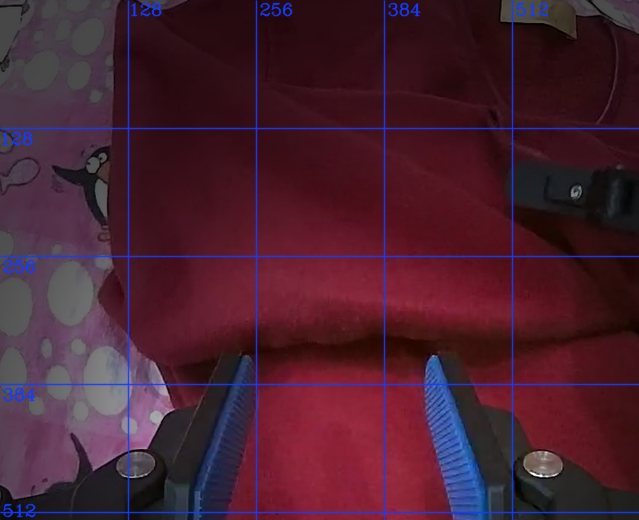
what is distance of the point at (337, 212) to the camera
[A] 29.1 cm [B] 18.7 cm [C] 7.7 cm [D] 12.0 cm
[B]
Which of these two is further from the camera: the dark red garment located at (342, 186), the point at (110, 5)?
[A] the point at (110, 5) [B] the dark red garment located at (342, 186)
[A]
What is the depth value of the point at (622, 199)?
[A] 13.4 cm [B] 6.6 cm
[A]
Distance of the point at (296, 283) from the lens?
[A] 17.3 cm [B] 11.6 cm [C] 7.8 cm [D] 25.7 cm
[A]
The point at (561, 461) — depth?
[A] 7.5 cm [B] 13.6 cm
[A]
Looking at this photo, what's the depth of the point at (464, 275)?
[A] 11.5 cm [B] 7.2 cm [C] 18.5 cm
[C]
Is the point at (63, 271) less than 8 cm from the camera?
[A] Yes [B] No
[B]
